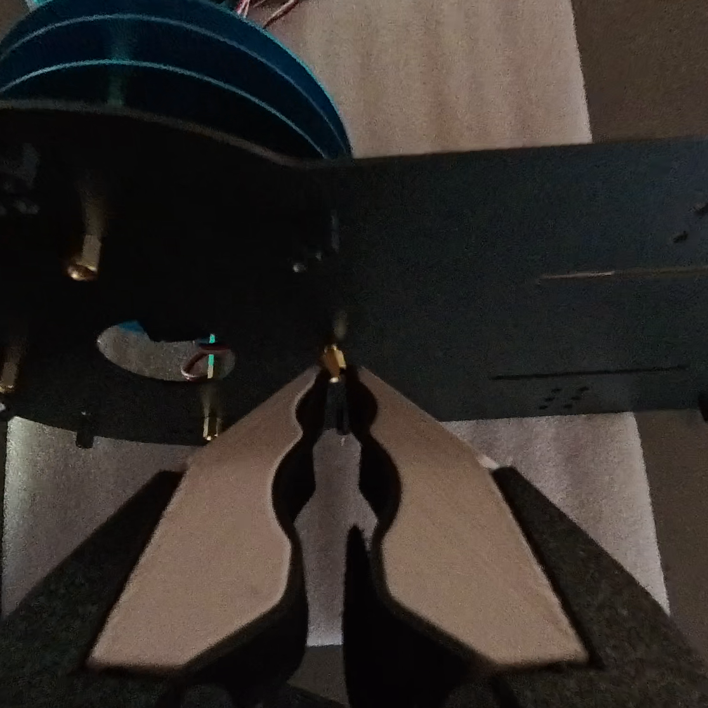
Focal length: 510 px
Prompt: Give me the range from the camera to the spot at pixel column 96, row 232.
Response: 11.1 cm

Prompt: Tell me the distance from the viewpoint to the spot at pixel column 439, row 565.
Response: 7.3 cm

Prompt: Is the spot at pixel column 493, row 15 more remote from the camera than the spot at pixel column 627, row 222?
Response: Yes

